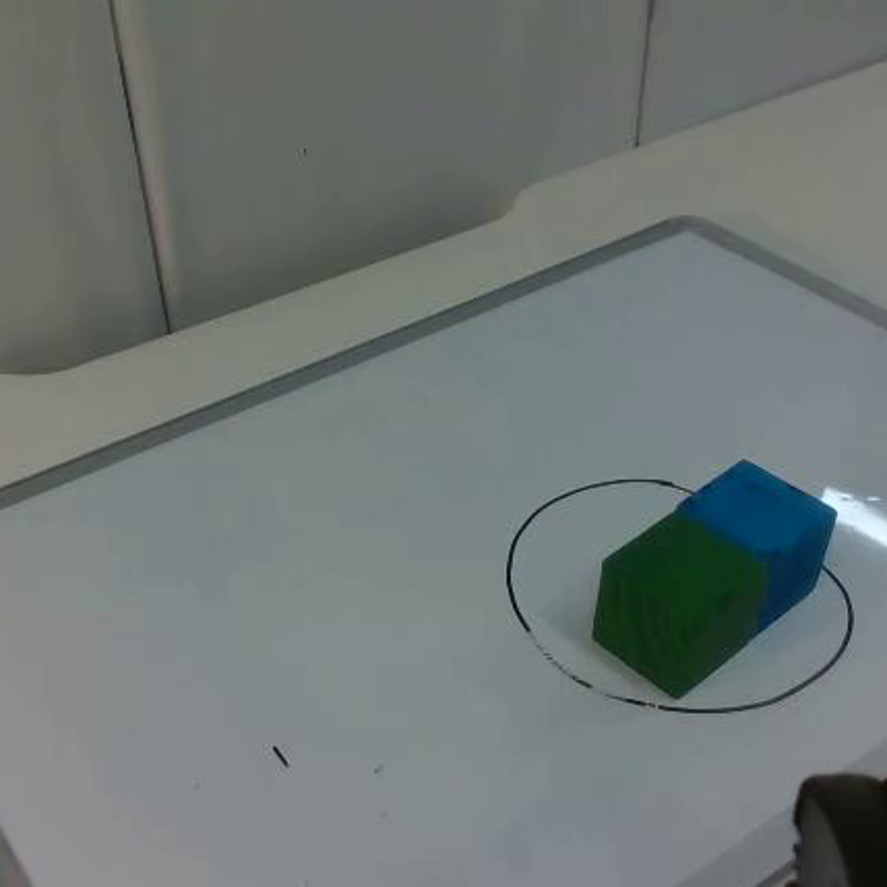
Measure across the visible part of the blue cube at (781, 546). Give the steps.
Actual span ≈ 6.3 cm
Edges: (728, 470), (811, 589)
Span in the image = √((811 − 728)² + (589 − 470)²) = 145 px
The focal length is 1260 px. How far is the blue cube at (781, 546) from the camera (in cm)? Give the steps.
Distance from the camera = focal length × actual span ÷ span in the image = 1260 × 6.3 ÷ 145 = 54.7 cm
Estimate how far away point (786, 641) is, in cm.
54.7
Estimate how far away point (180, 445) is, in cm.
67.5
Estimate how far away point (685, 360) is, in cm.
71.9
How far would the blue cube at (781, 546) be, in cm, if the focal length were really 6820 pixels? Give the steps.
Distance from the camera = focal length × actual span ÷ span in the image = 6820 × 6.3 ÷ 145 = 296.3 cm
